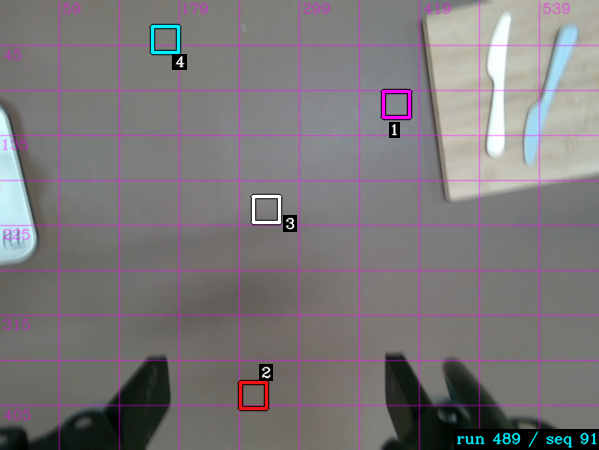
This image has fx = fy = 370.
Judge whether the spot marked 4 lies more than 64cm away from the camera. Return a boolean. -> False
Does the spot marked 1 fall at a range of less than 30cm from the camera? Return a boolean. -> False
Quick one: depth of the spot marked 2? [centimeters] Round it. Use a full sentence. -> The spot marked 2 lies at roughly 55cm from the camera.
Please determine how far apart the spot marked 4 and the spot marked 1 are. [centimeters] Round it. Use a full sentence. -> In the real scene, the spot marked 4 and the spot marked 1 are separated by 31cm, point to point.
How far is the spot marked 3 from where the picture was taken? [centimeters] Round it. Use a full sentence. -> The depth of the spot marked 3 is 51cm.
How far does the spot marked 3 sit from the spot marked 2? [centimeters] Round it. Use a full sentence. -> Measured in 3D, the distance from the spot marked 2 to the spot marked 3 is 28cm.
